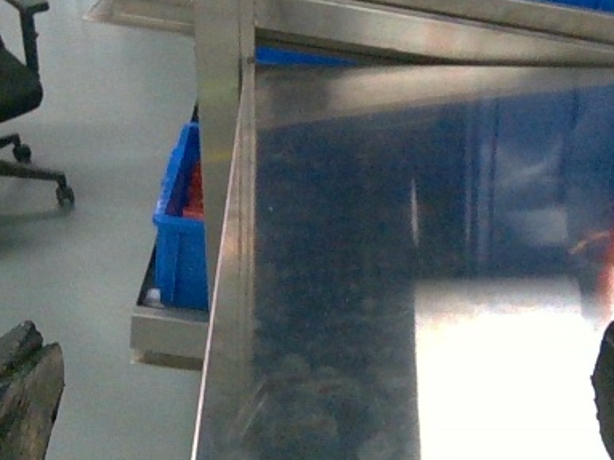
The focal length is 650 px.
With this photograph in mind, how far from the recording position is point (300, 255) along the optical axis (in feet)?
1.303

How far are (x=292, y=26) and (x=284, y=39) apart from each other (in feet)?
0.128

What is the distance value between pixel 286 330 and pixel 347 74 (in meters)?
0.410

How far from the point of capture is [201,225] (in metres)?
0.938

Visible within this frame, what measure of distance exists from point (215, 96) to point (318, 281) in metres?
0.410

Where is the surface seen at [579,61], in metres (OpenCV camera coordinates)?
(0.310, -0.193, 0.742)

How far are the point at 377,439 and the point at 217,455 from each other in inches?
2.69

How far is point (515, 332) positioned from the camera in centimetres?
34.4

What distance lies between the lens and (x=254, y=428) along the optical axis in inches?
11.09

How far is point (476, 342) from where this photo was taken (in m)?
0.336

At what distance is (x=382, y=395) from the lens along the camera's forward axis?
303mm

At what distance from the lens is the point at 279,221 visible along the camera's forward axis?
16.98 inches

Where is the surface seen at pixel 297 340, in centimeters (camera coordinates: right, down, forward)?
(-0.5, 5.6, 33.0)

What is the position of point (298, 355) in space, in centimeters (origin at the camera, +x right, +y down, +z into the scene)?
(-0.4, 6.2, 32.3)

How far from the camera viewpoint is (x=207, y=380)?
0.304 m

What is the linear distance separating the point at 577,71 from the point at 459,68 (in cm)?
13.0

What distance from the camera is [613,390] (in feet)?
0.322
